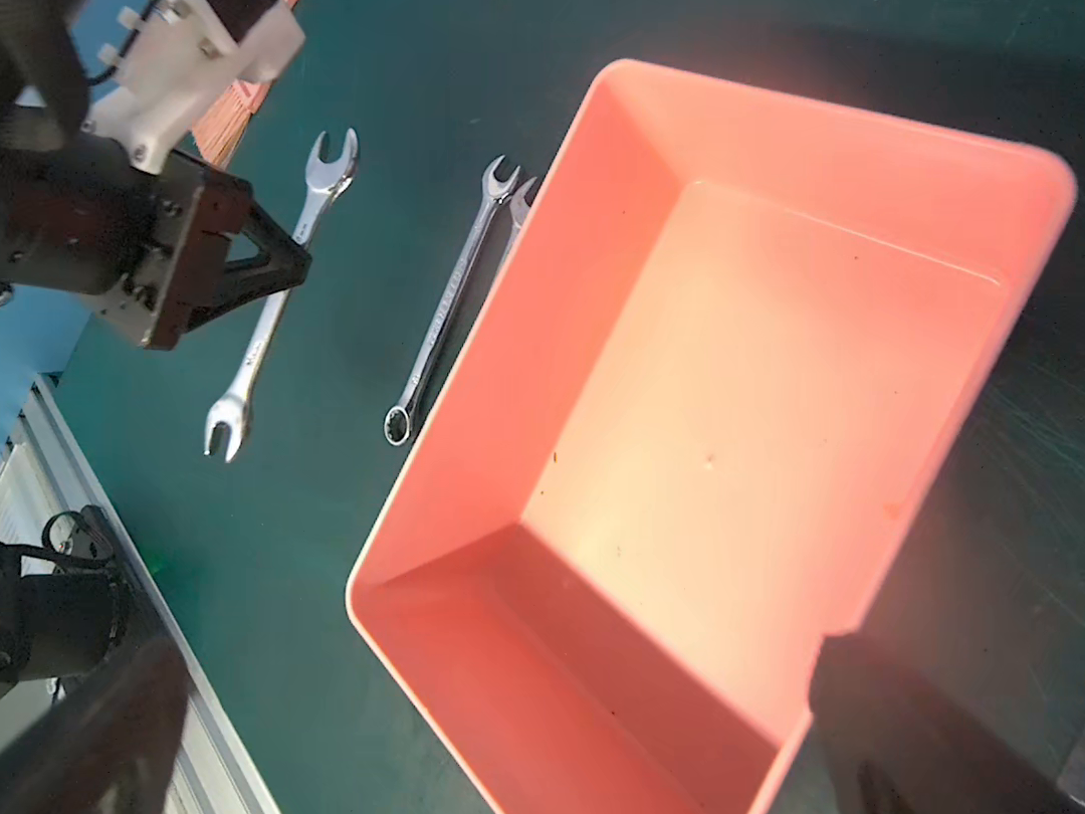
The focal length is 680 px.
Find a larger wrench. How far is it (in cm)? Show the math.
Pixel: (397, 424)
Edges: (390, 442), (500, 180)
Apparent size = sqrt((500 - 390)^2 + (442 - 180)^2) = 284 px
Real size ≈ 15.5 cm
Depth = focal length * real size / apparent size = 680 * 15.5 / 284 = 37.1 cm
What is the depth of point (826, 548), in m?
0.251
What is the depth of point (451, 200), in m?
0.418
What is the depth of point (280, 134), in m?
0.557
